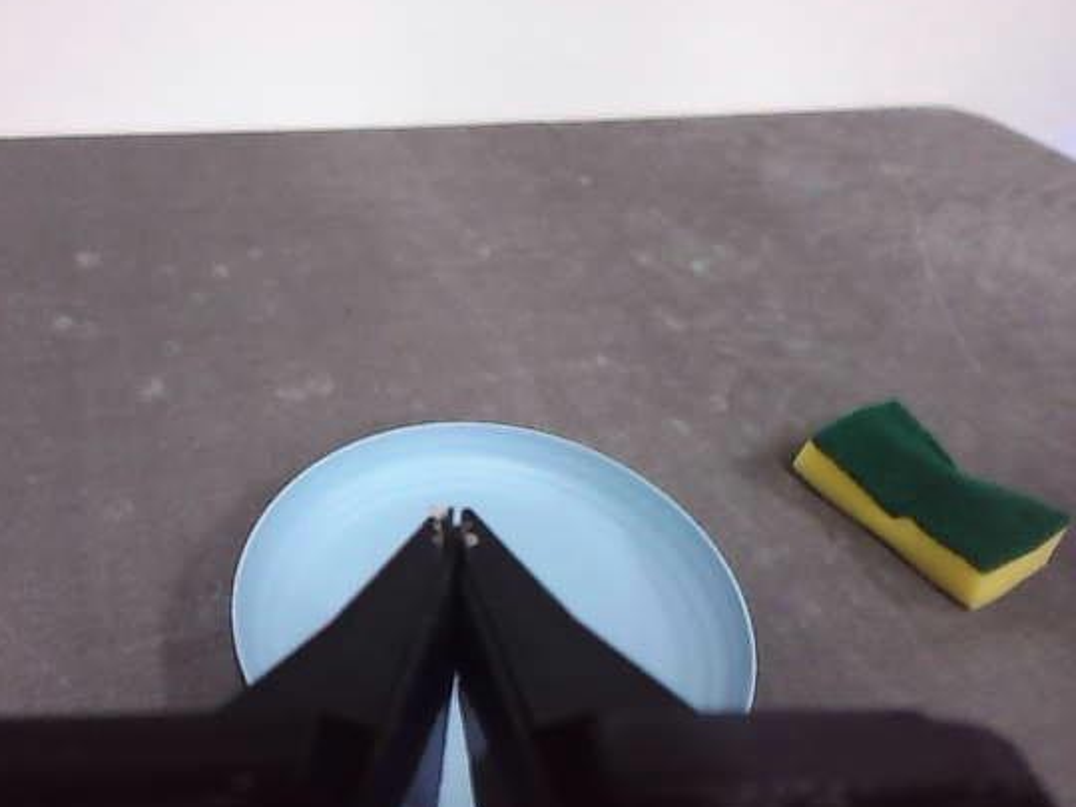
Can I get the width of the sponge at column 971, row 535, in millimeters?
The sponge at column 971, row 535: about 49 mm.

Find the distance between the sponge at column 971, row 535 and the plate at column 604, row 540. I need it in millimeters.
They're about 162 mm apart.

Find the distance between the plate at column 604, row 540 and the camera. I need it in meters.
Close to 0.410 m.

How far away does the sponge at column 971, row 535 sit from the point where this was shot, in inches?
The sponge at column 971, row 535 sits about 15.9 in away.

